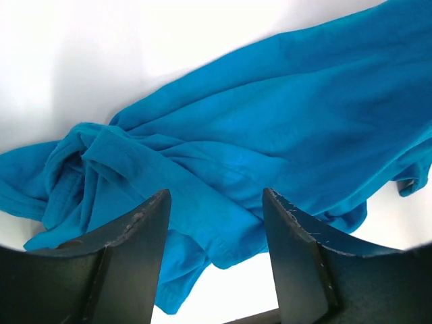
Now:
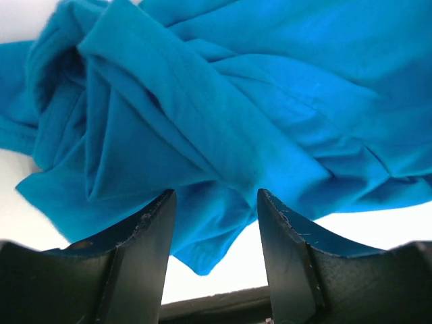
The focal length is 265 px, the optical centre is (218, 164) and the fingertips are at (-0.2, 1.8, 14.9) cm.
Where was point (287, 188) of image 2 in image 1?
[228, 232]
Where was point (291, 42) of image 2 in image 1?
[223, 131]
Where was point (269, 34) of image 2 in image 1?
[205, 126]
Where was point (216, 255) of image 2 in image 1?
[181, 294]
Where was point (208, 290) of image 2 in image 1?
out of view
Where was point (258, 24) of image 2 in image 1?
[198, 122]
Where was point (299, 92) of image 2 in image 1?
[228, 163]
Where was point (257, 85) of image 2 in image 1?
[197, 161]
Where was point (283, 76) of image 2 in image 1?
[218, 154]
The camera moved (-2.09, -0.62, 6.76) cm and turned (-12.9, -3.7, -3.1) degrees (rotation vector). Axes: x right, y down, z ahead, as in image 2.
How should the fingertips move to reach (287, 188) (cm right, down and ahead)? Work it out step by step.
Match in image 1: (228, 232)
Lens distortion: small
Without the rotation = (228, 232) rotated by (12.9, 3.7, 3.1) degrees = (243, 172)
Shift in x = 243 - 287 = -44 px
Pixels from centre = 243 - 218 = 25 px
Depth = (focal length * move right - pixels from centre * move ahead) / shift = (265 * (-2.09) - 25 * 6.76) / (-44) = (-553.85 - 169) / (-44) = -722.85 / (-44) = 16.4 cm
Right of the camera = (x - centre x) * depth / focal length = (287 - 218) * 16.4 / 265 = 4.3 cm
Down from the camera = (y - centre y) * depth / focal length = (188 - 164) * 16.4 / 265 = 1.5 cm
Offset = (right, down, depth) - fingertips = (4.3, 1.5, 16.4) - (-0.2, 1.8, 14.9) = (4.5, -0.3, 1.5) cm
Between the fingers? maybe
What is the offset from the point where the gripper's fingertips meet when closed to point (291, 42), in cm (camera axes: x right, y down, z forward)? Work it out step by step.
Match in image 1: (223, 131)
Lens distortion: small
Without the rotation = (223, 131) rotated by (12.9, 3.7, 3.1) degrees = (245, 68)
Shift in x = 245 - 291 = -46 px
Pixels from centre = 245 - 218 = 27 px
Depth = (focal length * move right - pixels from centre * move ahead) / shift = (265 * (-2.09) - 27 * 6.76) / (-46) = (-553.85 - 182.52) / (-46) = -736.37 / (-46) = 16.0 cm
Right of the camera = (x - centre x) * depth / focal length = (291 - 218) * 16.0 / 265 = 4.4 cm
Down from the camera = (y - centre y) * depth / focal length = (42 - 164) * 16.0 / 265 = -7.4 cm
Offset = (right, down, depth) - fingertips = (4.4, -7.4, 16.0) - (-0.2, 1.8, 14.9) = (4.6, -9.2, 1.1) cm
Between the fingers? no
